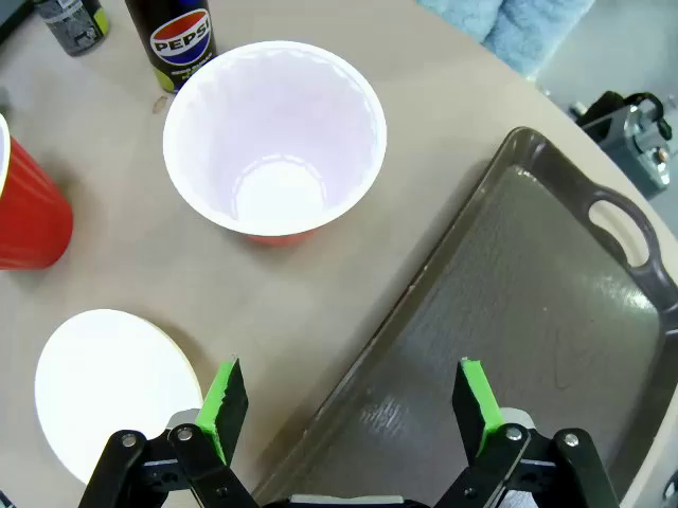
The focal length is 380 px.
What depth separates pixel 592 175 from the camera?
11.88 inches

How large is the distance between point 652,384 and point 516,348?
0.587 feet

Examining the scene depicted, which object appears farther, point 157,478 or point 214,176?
point 214,176

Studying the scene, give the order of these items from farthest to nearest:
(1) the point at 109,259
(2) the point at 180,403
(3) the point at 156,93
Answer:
1. (3) the point at 156,93
2. (1) the point at 109,259
3. (2) the point at 180,403

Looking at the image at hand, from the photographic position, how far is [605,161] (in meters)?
0.308

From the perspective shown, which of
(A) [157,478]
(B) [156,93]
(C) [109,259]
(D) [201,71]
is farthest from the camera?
(B) [156,93]

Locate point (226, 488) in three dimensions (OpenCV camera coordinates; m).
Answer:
(-0.025, 0.049, 0.070)

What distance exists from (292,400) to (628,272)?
31.3 cm

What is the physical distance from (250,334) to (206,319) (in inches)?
1.26

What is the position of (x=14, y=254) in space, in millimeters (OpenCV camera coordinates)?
(-205, -5, 176)

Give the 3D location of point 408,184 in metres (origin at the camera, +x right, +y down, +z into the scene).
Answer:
(0.047, -0.057, 0.275)

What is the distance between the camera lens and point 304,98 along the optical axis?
19.2 centimetres

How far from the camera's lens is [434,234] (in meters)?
0.271

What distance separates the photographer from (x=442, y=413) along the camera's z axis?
24.7 cm

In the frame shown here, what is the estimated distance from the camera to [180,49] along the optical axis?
20.7 centimetres

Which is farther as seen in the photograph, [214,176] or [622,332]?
[622,332]

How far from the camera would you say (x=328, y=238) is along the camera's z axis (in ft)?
0.858

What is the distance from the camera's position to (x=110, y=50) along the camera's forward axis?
10.43 inches

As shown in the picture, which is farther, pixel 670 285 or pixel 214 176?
pixel 670 285

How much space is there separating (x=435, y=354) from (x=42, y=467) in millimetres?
320

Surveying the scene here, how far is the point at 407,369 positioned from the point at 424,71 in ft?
0.792

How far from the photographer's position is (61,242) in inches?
8.93

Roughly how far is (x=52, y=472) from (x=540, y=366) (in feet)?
1.285
